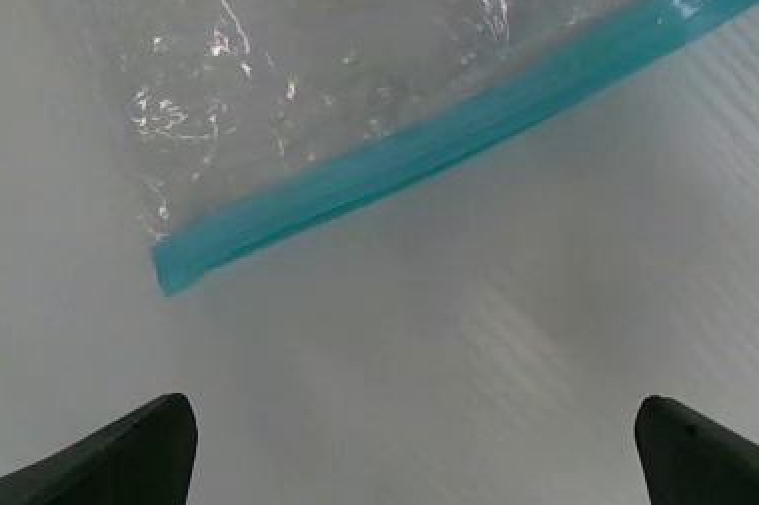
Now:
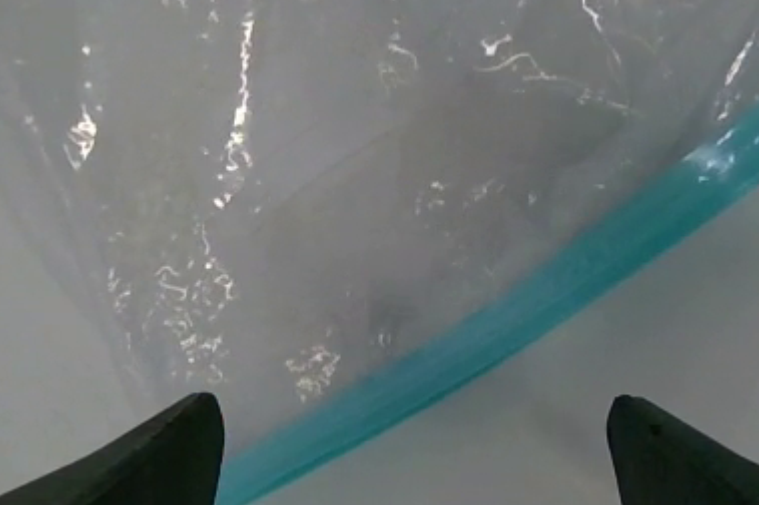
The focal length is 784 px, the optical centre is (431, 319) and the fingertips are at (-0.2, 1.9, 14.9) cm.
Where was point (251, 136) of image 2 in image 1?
out of view
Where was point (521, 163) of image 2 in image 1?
out of view
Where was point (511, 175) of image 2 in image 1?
out of view
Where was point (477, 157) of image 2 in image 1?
out of view
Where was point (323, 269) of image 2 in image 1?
[332, 35]
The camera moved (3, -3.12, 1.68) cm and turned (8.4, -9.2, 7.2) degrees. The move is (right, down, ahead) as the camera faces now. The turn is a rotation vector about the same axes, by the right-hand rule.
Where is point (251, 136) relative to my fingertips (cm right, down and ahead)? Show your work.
Same point in image 1: out of view, so can't triangulate
Depth by eye ≈ 21.4 cm
Right of the camera = (x - centre x) · depth / focal length = (251 - 431) · 21.4 / 784 = -4.9 cm
Down from the camera = (y - centre y) · depth / focal length = (136 - 319) · 21.4 / 784 = -5.0 cm
From the fingertips = (right, down, depth) - fingertips = (-4.9, -5.0, 21.4) - (-0.2, 1.9, 14.9) = (-4.7, -6.9, 6.5) cm
Between the fingers? no
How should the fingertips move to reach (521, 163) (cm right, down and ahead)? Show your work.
Same point in image 1: out of view, so can't triangulate
Depth by eye ≈ 18.7 cm
Right of the camera = (x - centre x) · depth / focal length = (521 - 431) · 18.7 / 784 = 2.1 cm
Down from the camera = (y - centre y) · depth / focal length = (163 - 319) · 18.7 / 784 = -3.7 cm
From the fingertips = (right, down, depth) - fingertips = (2.1, -3.7, 18.7) - (-0.2, 1.9, 14.9) = (2.3, -5.6, 3.8) cm
Between the fingers? no
